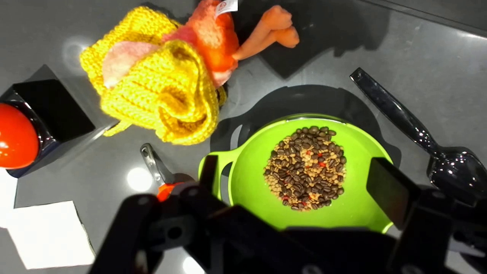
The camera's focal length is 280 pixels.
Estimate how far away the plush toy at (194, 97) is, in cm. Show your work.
True span ≈ 13.4 cm
Opposite edges: (186, 22), (199, 142)
Span in pixels = √((199 - 186)² + (142 - 22)²) = 121 px
Depth = focal length × true span / span in pixels = 280 × 13.4 / 121 = 31.0 cm
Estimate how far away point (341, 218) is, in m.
0.384
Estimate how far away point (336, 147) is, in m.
0.366
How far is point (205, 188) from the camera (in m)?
0.117
